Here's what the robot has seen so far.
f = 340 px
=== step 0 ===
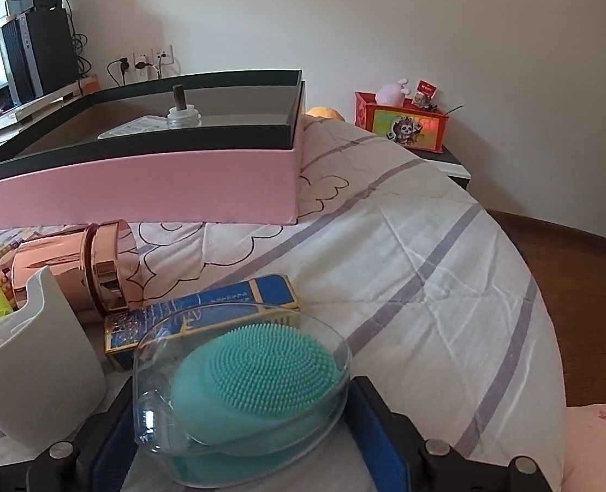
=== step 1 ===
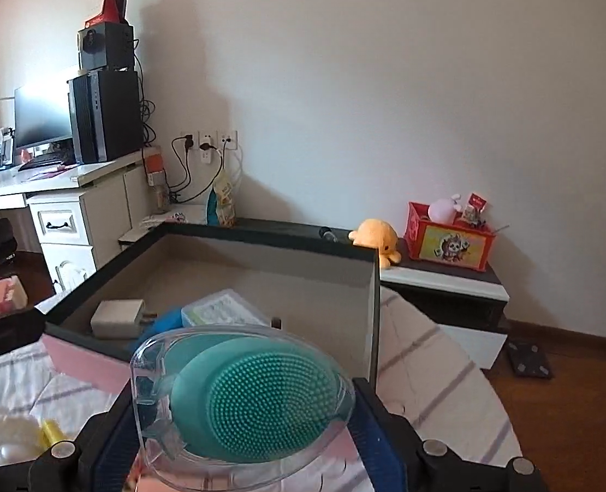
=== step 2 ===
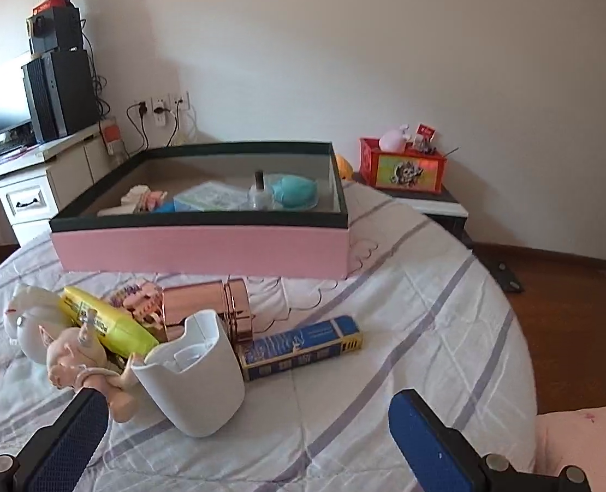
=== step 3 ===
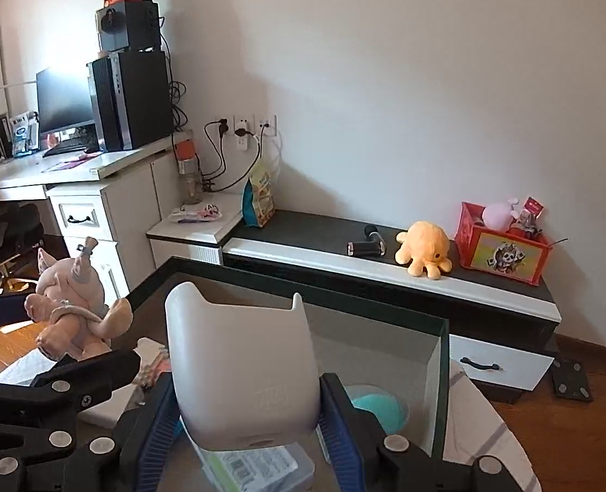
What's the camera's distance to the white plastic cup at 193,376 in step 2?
approximately 142 millimetres
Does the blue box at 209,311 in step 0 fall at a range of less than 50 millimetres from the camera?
nope
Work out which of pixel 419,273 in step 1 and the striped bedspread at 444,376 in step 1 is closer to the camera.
the striped bedspread at 444,376 in step 1
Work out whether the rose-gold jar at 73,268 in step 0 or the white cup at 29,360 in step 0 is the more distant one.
the rose-gold jar
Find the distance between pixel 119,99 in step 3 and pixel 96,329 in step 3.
approximately 1100 millimetres
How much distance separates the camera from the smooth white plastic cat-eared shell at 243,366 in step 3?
approximately 92 millimetres
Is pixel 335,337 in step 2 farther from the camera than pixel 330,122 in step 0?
nope
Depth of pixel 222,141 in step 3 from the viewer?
approximately 1295 millimetres
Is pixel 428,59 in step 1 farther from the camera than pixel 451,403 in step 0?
yep
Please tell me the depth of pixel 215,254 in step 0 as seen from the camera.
approximately 173 millimetres
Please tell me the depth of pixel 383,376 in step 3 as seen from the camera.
approximately 279 millimetres
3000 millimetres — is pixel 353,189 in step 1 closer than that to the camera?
yep
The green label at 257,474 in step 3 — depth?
approximately 165 millimetres
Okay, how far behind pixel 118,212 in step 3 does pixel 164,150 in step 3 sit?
approximately 226 millimetres
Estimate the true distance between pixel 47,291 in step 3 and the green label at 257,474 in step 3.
approximately 164 millimetres
